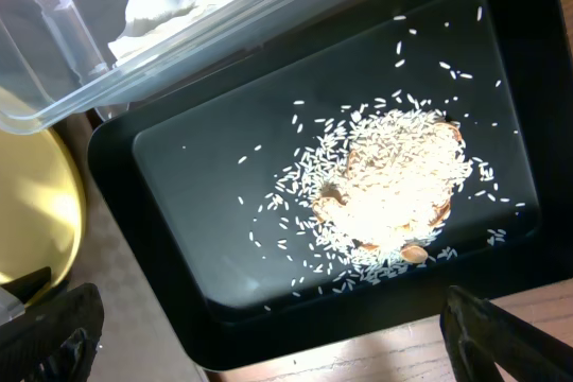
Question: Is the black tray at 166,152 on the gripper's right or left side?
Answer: I'd say left.

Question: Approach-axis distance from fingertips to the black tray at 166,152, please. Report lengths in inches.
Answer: Estimated 6.5 inches.

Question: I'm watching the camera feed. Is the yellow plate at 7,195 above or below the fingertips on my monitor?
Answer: The yellow plate at 7,195 appears above the fingertips in the image.

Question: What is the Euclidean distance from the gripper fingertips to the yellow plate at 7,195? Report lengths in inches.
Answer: The yellow plate at 7,195 is 10.8 inches away.

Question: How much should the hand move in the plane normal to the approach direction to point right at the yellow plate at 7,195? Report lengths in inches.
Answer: Go 8.2 inches to the left and 1.8 inches down.

